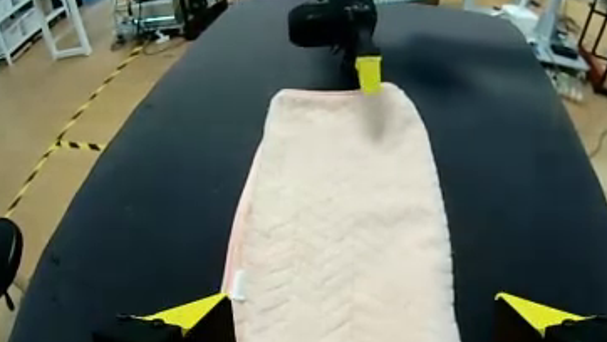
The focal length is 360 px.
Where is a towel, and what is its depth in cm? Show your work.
Position in the image: (346, 238)
Endpoints: (227, 256), (449, 231)
Apparent size = sqrt((449 - 227)^2 + (256 - 231)^2) = 223 px
Actual size: about 20.4 cm
Depth = focal length * actual size / apparent size = 360 * 20.4 / 223 = 32.9 cm
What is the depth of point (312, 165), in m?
0.37
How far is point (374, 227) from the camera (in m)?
0.31
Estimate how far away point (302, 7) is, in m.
0.43
